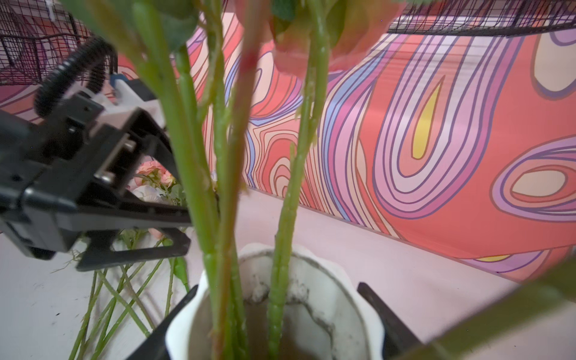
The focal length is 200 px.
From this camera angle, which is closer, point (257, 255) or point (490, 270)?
point (257, 255)

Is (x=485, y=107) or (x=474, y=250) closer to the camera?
(x=485, y=107)

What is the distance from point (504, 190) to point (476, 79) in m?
0.204

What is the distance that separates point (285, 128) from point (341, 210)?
257 millimetres

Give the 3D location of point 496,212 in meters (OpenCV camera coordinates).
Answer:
(0.439, 0.062, 0.400)

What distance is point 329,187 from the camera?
1.771 feet

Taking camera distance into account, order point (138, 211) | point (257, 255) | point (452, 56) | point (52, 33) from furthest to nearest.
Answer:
point (52, 33), point (452, 56), point (138, 211), point (257, 255)

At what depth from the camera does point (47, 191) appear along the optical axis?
0.084 m

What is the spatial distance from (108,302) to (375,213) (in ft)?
1.804

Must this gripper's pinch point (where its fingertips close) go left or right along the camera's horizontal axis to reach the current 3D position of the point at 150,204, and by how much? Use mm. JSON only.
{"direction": "left", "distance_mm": 70}

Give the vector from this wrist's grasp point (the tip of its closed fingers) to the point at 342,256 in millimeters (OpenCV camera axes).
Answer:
(138, 97, 318)

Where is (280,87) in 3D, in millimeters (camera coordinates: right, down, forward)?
(10, -220, 512)

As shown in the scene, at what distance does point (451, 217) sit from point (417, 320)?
24.0 centimetres

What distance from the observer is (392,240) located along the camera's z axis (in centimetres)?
46.4

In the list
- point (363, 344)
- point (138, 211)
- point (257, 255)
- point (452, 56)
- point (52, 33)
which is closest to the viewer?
point (363, 344)

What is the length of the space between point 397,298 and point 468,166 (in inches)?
11.05

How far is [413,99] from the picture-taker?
401 millimetres

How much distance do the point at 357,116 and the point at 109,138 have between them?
45.7cm

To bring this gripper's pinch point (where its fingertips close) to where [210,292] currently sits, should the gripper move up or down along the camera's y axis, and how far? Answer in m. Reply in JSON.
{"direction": "up", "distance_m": 0.016}

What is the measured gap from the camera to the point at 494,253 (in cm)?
42.1

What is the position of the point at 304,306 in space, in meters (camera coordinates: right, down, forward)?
(0.012, 0.052, 0.088)

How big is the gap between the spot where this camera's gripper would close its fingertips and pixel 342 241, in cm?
39.2

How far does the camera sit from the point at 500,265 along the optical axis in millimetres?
423

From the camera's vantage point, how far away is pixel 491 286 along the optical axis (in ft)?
1.244

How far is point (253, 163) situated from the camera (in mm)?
624

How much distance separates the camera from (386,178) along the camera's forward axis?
0.470 metres

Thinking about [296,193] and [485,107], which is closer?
[296,193]
